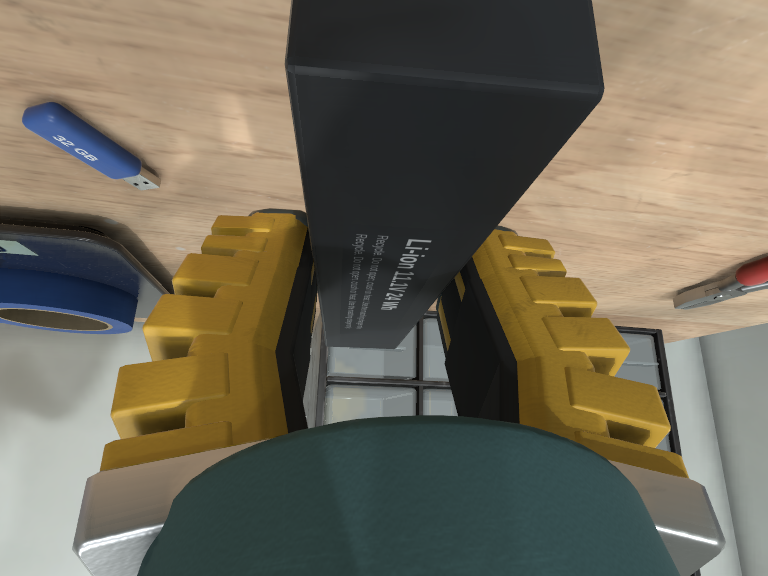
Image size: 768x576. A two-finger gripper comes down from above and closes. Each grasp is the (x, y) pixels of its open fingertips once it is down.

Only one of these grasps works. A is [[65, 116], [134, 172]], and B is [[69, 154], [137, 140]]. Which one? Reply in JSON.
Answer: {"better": "B", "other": "too_narrow"}

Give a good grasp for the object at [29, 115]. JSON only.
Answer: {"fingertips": [[80, 168], [128, 118]]}

